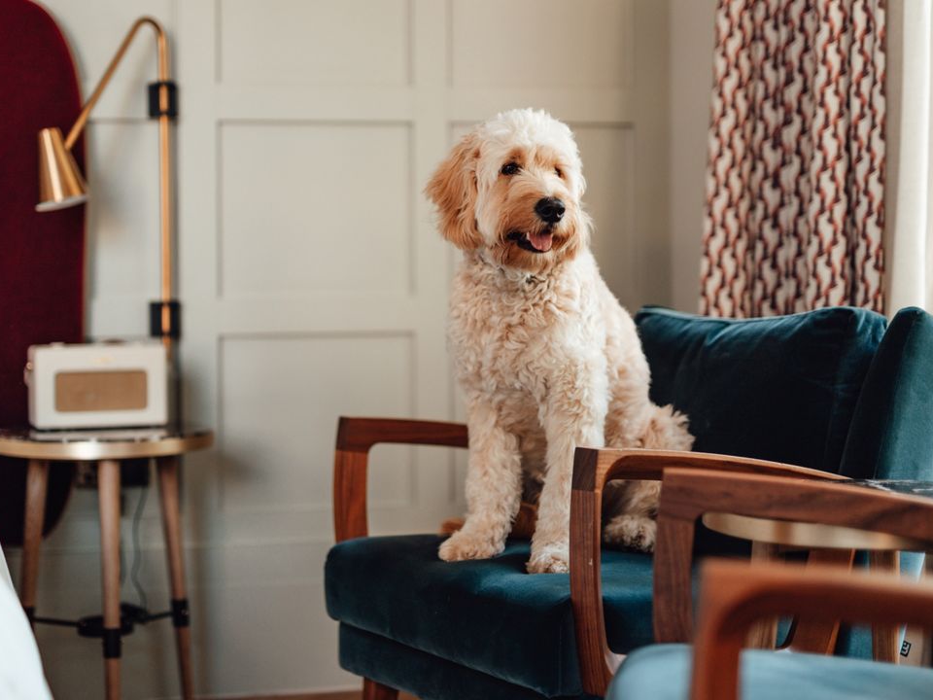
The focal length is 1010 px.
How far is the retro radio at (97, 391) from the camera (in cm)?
250.4
